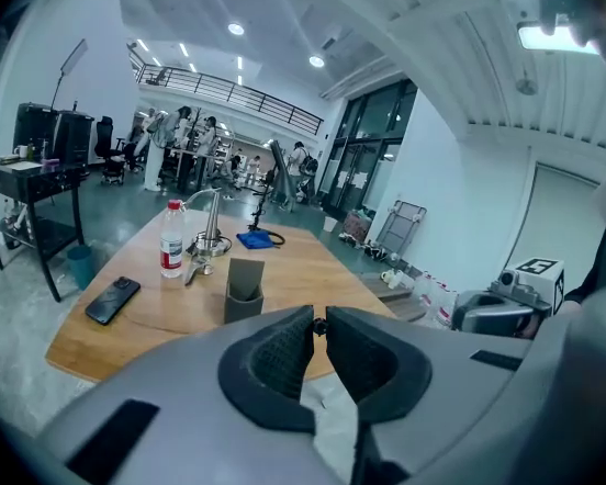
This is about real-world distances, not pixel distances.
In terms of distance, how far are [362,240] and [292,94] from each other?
5657 mm

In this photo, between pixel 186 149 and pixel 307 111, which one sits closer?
pixel 186 149

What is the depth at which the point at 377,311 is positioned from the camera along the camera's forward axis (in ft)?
1.952

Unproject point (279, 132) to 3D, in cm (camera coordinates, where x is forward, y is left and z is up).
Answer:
(518.7, 91.2, 392.8)

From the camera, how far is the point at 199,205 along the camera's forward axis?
7.720 feet

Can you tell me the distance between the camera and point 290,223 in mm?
3138

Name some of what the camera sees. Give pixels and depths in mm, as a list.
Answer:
- marker [320,326]: 103 mm
- pen holder [244,291]: 395 mm

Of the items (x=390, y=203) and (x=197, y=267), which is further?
(x=390, y=203)

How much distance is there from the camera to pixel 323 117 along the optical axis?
5.299 meters

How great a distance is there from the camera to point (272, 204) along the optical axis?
400.9cm

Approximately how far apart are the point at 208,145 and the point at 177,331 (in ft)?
12.360

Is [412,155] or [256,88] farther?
[256,88]

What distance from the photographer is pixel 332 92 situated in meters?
4.521

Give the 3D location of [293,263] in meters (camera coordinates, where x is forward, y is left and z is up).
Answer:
(0.755, 0.043, -0.098)

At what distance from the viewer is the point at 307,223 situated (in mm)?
3495

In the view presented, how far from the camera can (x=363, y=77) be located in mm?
3319

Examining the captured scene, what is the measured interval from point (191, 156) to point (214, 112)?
3142 millimetres

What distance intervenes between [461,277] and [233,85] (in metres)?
7.554
